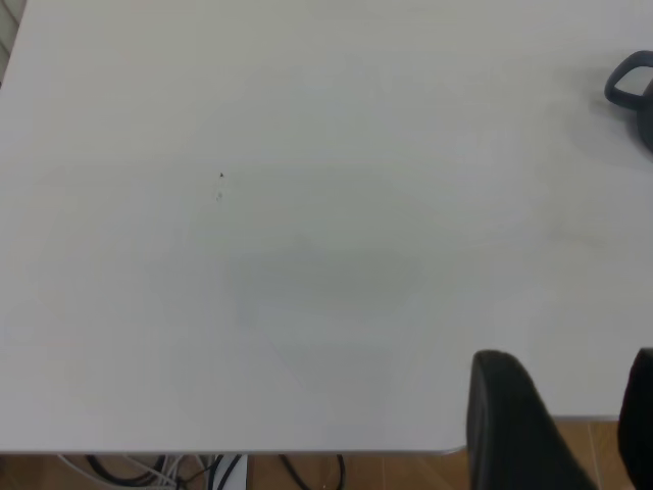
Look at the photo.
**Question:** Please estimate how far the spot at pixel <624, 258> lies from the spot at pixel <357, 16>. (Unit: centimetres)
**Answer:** ~35.3 cm

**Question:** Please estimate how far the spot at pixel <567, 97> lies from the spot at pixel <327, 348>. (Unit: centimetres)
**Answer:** ~33.2 cm

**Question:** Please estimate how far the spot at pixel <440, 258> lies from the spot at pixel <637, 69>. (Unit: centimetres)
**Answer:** ~28.2 cm

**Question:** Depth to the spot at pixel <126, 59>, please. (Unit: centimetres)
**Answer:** ~63.1 cm

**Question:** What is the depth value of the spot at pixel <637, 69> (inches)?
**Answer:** ~23.8 in

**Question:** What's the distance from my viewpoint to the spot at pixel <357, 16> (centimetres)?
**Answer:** ~64.8 cm

